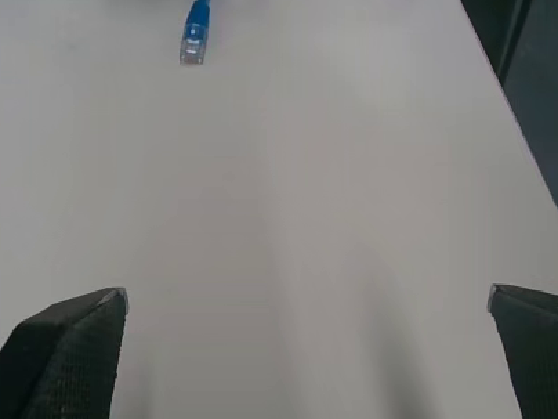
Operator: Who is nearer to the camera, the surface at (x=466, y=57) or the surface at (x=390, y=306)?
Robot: Of the surface at (x=466, y=57) and the surface at (x=390, y=306), the shallower in depth is the surface at (x=390, y=306).
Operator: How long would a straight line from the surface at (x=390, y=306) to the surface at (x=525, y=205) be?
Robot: The vector from the surface at (x=390, y=306) to the surface at (x=525, y=205) has a length of 6.8 cm.
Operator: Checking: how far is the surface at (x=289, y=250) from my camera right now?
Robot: The estimated depth of the surface at (x=289, y=250) from the camera is 19.6 cm.
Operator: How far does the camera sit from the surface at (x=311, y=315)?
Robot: The surface at (x=311, y=315) lies at roughly 17.7 cm from the camera.
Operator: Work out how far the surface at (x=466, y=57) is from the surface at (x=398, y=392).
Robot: The surface at (x=398, y=392) lies at a distance from the surface at (x=466, y=57) of about 17.2 cm.
